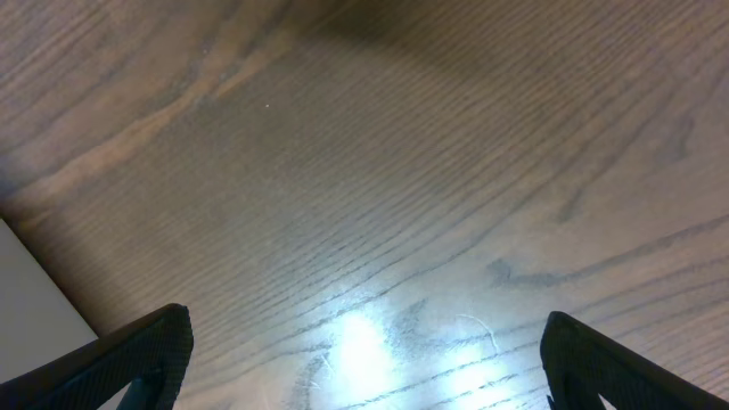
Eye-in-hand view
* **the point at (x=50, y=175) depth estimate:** 24.9 centimeters
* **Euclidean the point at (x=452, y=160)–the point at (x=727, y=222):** 17.2 centimeters
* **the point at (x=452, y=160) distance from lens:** 22.9 centimeters
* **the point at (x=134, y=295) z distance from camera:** 26.0 centimeters
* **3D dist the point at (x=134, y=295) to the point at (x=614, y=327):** 32.7 centimeters
